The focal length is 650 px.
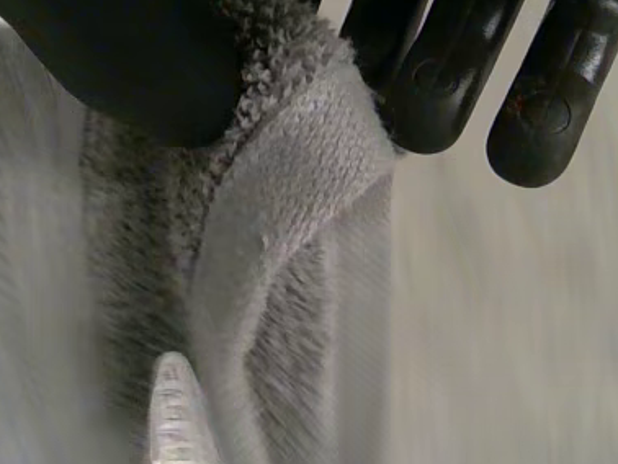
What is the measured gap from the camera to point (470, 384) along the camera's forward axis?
1.962 feet

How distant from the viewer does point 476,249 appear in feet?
1.890

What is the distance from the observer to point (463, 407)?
1.981 ft

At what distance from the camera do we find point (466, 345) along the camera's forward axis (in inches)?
23.36

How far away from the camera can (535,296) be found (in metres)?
0.565

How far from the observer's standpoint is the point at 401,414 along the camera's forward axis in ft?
2.053

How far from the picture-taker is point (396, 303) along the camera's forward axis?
24.02 inches

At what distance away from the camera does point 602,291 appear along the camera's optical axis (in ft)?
1.790

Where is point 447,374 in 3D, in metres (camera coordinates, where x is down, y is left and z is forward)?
(0.131, -0.127, 0.604)

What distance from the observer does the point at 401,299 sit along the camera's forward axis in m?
0.608

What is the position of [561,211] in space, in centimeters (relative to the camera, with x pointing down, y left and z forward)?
(-1.8, -21.7, 54.5)

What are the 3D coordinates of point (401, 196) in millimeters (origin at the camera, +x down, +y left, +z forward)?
(-33, -85, 592)
